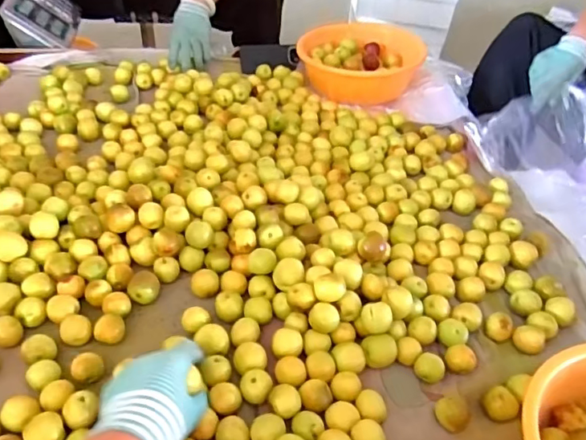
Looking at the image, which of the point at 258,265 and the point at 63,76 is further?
the point at 63,76

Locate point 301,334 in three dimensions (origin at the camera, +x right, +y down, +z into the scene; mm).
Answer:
(10, 141, 619)

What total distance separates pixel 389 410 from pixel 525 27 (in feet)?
2.76

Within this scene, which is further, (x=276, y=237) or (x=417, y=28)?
(x=417, y=28)

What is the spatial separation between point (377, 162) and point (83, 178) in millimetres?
491

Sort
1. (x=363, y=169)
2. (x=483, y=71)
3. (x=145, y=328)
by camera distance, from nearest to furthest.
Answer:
(x=145, y=328)
(x=363, y=169)
(x=483, y=71)

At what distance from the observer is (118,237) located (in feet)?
2.36

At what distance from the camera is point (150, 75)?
109.1 centimetres

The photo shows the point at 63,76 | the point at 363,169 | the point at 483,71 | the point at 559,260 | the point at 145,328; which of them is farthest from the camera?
the point at 483,71

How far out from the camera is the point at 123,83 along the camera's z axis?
108.2cm

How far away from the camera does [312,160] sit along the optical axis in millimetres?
897

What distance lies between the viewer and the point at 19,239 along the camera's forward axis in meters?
0.67

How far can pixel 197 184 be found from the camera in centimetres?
77.2

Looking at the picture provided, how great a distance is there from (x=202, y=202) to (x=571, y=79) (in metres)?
0.71

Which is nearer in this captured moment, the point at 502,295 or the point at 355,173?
the point at 502,295

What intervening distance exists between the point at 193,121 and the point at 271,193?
0.30 m

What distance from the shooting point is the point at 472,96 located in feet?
3.87

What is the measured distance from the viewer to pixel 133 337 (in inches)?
24.55

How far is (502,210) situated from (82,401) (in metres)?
0.67

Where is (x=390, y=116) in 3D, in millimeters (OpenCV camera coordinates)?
(193, -204, 1032)

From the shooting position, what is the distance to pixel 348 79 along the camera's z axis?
1047mm

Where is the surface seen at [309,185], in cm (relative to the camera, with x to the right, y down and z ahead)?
(2.4, -5.1, 77.8)

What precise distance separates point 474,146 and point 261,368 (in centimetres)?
59.3
